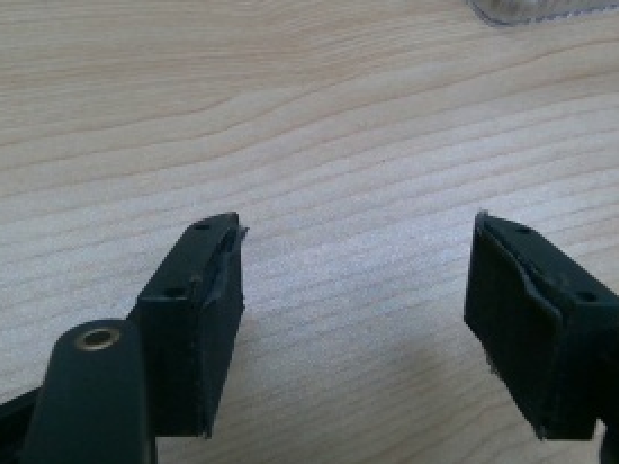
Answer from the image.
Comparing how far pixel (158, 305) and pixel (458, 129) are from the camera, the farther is pixel (458, 129).
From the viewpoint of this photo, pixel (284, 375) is 11.1cm away.
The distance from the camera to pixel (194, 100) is 15.0cm.
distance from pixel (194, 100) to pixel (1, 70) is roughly 6.0cm
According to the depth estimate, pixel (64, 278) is 11.8cm from the camera.
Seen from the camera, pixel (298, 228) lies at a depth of 13.1cm.
